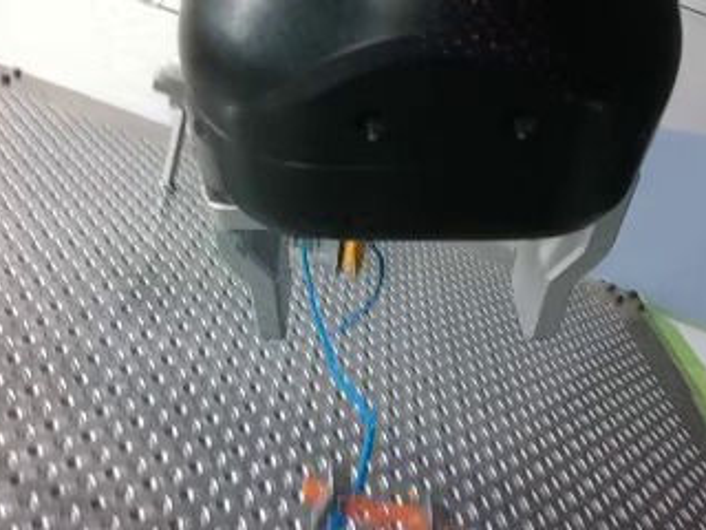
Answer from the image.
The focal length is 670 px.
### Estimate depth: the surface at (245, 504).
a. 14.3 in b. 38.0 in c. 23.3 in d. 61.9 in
a

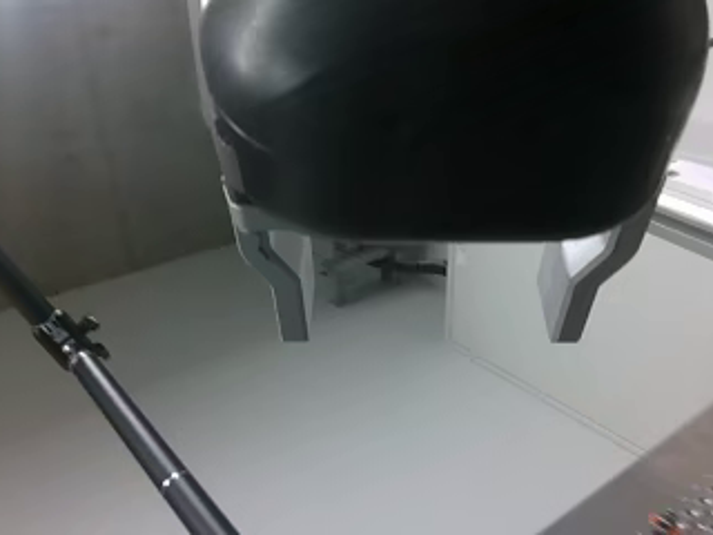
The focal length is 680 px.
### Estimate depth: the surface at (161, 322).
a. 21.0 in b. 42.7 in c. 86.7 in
c

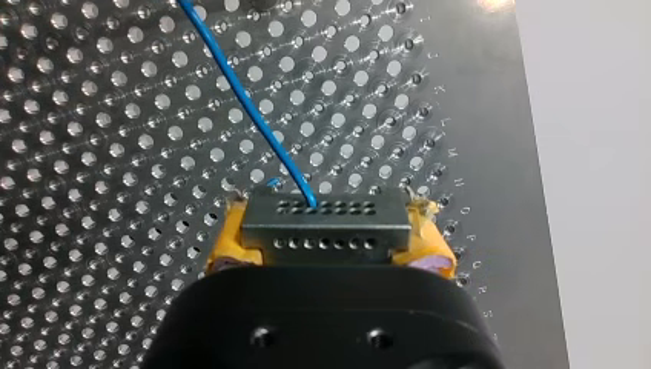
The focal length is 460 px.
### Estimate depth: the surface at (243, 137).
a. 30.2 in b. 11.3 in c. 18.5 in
b

